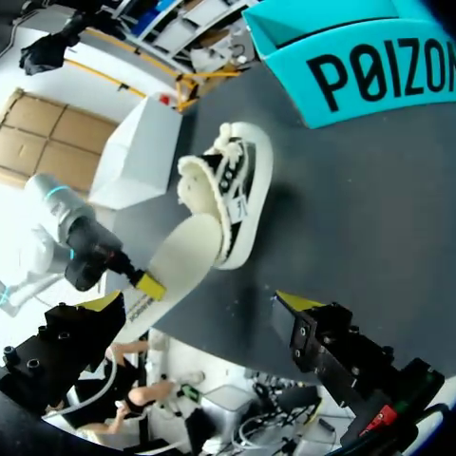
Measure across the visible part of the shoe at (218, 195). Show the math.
True size ≈ 13.8 cm
Edge pixels: (179, 195), (265, 195)
Size in pixels = 265 − 179 = 86 px
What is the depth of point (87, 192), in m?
1.36
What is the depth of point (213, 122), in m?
0.47
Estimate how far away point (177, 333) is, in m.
0.39
